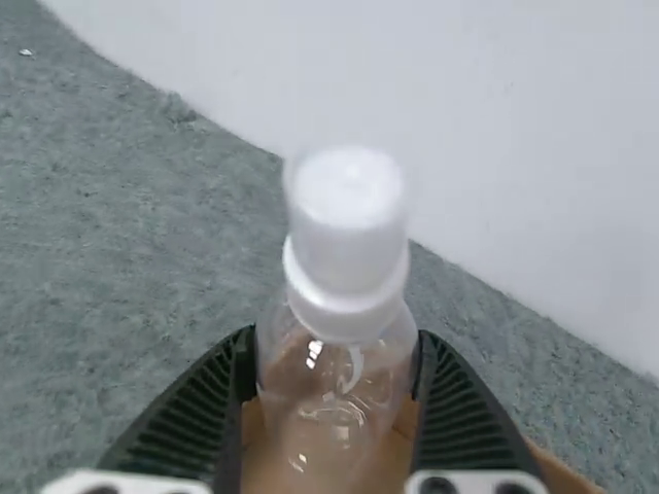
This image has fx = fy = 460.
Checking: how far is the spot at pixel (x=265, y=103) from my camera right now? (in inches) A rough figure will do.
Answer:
15 inches.
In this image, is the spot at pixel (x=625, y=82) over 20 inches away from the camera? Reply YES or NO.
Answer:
NO.
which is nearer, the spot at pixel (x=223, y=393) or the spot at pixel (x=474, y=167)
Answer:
The spot at pixel (x=223, y=393).
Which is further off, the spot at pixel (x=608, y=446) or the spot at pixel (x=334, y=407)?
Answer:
The spot at pixel (x=608, y=446).
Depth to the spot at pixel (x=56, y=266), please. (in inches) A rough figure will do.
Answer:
11 inches.
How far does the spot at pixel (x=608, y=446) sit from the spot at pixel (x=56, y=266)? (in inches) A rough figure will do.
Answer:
13 inches.
